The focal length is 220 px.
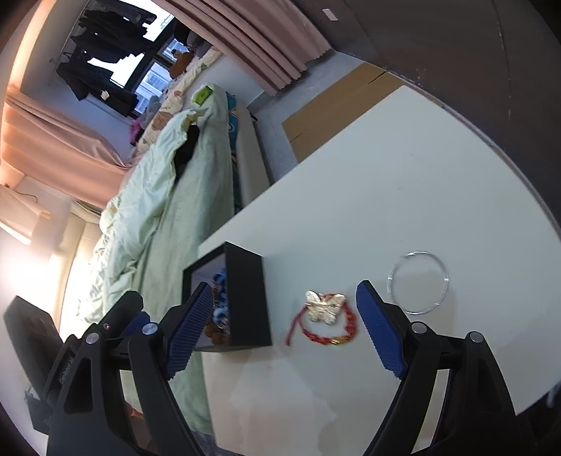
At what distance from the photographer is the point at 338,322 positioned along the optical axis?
0.184m

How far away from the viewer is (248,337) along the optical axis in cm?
20.3

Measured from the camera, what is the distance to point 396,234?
178mm

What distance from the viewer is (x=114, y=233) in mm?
1033

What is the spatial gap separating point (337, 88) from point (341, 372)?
1312 millimetres

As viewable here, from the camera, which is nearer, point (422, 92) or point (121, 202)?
point (422, 92)

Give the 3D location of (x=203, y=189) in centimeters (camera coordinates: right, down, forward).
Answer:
(-20.6, -10.3, 56.1)

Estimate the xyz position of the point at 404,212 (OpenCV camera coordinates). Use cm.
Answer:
(11.3, -1.4, 17.9)

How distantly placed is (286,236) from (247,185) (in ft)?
1.712

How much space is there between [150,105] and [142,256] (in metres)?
1.842

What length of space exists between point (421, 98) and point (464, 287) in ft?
0.719

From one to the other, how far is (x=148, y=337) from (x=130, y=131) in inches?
112.34

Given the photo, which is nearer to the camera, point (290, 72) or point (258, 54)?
point (258, 54)

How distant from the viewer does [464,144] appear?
148 millimetres

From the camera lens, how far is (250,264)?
25.9cm

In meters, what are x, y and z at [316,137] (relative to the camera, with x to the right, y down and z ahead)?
(0.174, -0.443, 1.017)

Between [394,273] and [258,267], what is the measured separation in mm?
160

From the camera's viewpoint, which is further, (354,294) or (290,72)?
(290,72)

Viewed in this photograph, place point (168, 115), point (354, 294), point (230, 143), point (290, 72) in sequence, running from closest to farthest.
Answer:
1. point (354, 294)
2. point (230, 143)
3. point (290, 72)
4. point (168, 115)

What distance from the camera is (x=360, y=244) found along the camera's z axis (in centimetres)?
20.1

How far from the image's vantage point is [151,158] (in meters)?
1.102

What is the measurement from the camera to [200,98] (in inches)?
42.45

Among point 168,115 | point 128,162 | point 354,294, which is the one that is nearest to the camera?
point 354,294
